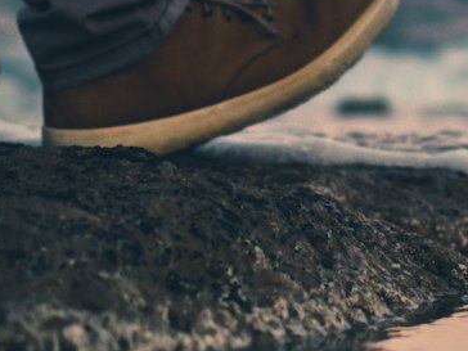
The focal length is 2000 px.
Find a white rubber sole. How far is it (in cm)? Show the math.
Location: (253, 102)
Opposite edges: (49, 143), (399, 1)
Apparent span = sqrt((399 - 49)^2 + (143 - 1)^2) = 378 px
Physical span ≈ 28.8 cm
Distance from the camera = focal length * physical span / apparent span = 2000 * 28.8 / 378 = 152.4 cm
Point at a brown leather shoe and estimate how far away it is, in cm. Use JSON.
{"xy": [228, 64], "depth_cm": 152.2}
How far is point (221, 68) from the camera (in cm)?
151.9
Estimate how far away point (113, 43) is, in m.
1.48
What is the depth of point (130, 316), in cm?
127.3
